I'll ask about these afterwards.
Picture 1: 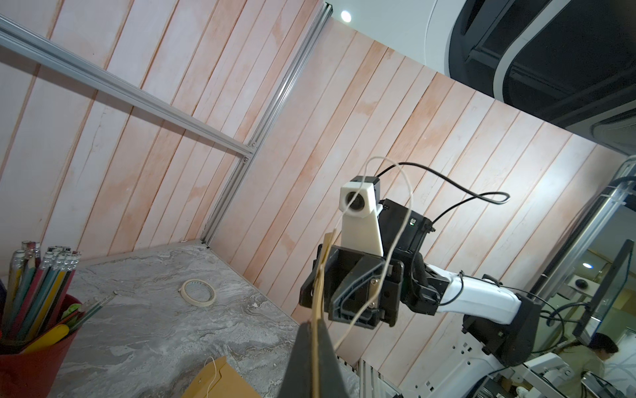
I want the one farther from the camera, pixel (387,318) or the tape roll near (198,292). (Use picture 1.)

My answer is the tape roll near (198,292).

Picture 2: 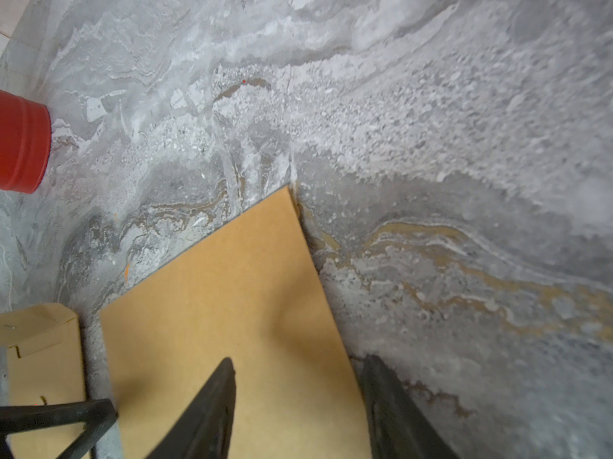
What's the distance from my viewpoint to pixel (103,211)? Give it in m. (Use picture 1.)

About 0.511 meters from the camera.

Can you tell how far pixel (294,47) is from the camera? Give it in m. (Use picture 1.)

It's 0.810 meters away.

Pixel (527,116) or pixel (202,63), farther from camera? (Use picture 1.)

Pixel (527,116) is farther.

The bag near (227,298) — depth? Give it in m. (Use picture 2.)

Depth: 0.129 meters.

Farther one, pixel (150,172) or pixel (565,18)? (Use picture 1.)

Pixel (565,18) is farther.

